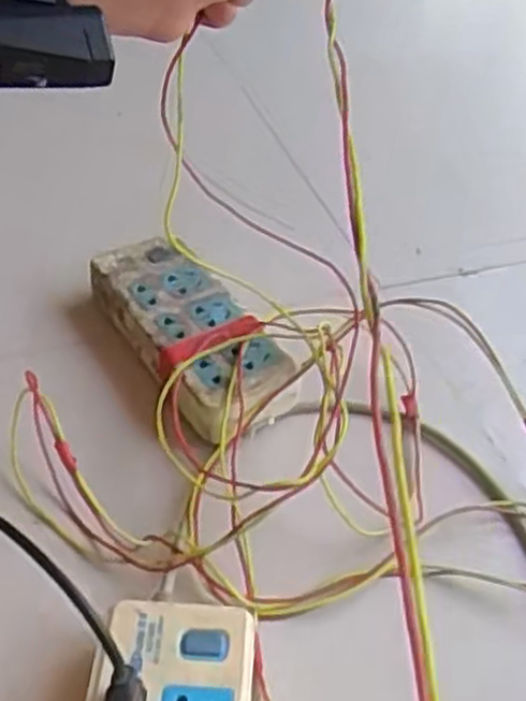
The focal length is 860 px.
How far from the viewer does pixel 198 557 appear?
1.602 ft

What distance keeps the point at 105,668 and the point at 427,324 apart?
0.933 feet

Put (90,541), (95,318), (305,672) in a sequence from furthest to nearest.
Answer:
(95,318) > (90,541) > (305,672)

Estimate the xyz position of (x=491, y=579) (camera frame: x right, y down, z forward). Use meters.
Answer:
(0.132, 0.131, 0.504)

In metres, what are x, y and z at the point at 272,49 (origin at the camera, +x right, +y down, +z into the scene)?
(0.008, -0.260, 0.720)

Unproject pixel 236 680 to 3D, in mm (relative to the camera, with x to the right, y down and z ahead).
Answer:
(-12, 157, 428)

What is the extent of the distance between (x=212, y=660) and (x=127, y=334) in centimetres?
25.9

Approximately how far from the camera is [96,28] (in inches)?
14.90

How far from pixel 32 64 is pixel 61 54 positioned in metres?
0.01

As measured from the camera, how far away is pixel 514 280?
72.6cm

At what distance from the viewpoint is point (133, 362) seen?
2.004ft

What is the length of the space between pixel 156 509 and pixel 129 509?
19mm

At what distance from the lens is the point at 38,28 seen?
1.215 feet

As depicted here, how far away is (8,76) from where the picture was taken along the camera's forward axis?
0.37 meters

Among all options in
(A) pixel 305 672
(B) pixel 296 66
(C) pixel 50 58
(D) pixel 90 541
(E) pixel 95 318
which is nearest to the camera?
(C) pixel 50 58

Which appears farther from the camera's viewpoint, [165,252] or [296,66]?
[296,66]

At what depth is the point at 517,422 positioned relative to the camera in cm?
57.8

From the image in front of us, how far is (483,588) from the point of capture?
505 mm

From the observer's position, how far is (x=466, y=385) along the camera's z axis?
1.891 feet

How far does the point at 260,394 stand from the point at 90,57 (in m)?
0.25

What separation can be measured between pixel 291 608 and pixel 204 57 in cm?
49.3

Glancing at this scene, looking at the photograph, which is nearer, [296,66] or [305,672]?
[305,672]

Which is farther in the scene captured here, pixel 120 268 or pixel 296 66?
pixel 296 66
